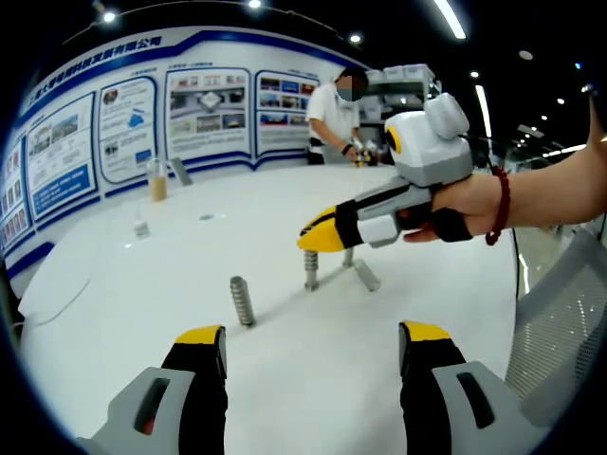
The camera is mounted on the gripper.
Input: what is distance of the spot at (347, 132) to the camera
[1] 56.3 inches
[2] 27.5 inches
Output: 1
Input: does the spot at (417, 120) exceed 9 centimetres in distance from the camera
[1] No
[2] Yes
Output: 2
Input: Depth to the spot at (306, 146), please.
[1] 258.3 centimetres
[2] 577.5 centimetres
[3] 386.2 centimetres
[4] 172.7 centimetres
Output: 1
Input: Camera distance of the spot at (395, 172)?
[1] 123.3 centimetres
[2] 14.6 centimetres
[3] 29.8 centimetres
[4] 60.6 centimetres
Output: 1
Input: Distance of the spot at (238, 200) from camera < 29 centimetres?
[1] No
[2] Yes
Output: 1
